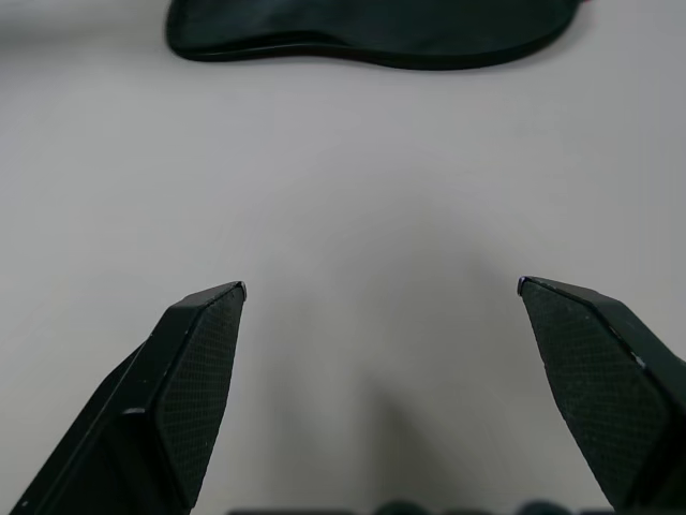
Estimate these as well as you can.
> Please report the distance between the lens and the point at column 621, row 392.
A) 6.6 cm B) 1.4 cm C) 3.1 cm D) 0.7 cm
A
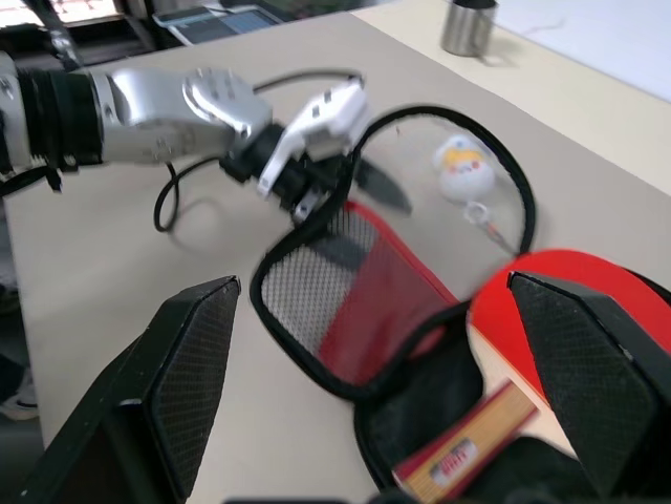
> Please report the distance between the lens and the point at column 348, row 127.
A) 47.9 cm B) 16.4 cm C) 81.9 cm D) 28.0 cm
D
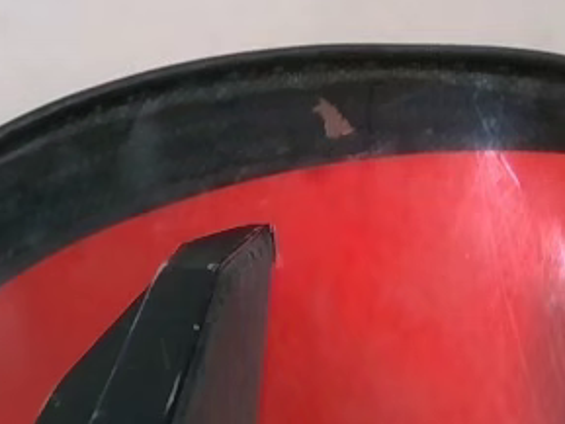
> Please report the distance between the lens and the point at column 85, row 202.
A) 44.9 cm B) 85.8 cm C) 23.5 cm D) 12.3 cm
D
